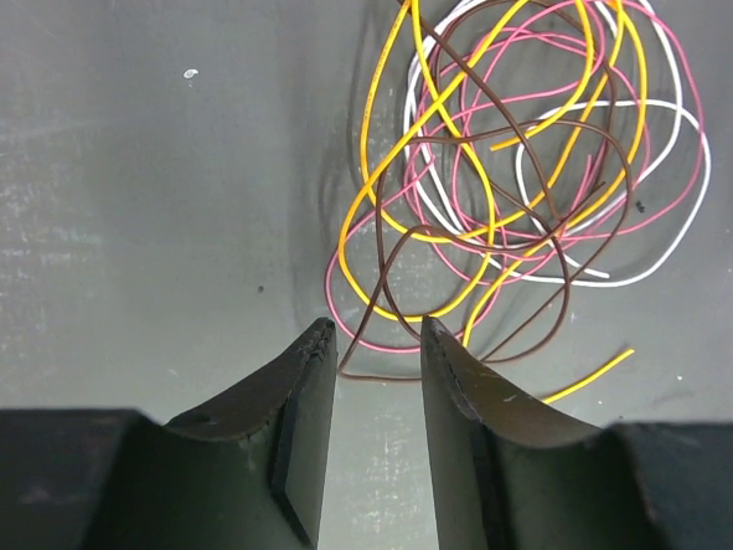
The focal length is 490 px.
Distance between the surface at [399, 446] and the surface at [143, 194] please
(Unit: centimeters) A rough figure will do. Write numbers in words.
fifteen centimetres
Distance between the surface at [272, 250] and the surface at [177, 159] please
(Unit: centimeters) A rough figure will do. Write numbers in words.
four centimetres
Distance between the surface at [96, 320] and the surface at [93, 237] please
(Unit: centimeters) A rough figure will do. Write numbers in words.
three centimetres
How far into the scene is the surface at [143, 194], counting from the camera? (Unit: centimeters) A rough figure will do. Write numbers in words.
fifteen centimetres
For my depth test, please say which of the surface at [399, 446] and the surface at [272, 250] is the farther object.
the surface at [399, 446]
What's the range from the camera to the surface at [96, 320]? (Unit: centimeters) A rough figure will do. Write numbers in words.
sixteen centimetres
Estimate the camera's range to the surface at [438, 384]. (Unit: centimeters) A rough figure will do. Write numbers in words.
nine centimetres
